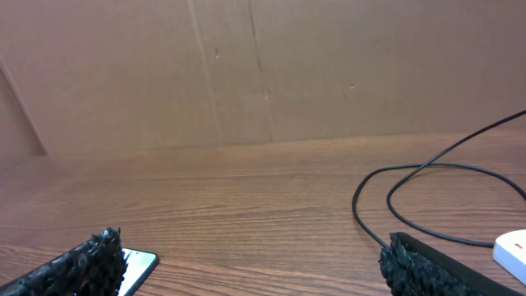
(1) From the jaws, how far left or right is the phone?
Solution: 16.0 centimeters left, roughly.
(2) Up-down offset from the TCP line to the phone, per the wrist camera?
Solution: Offset is 21.8 centimeters down.
(3) How much more forward travel do the fingers need to be level with the phone?
Solution: Around 19.0 centimeters to go.
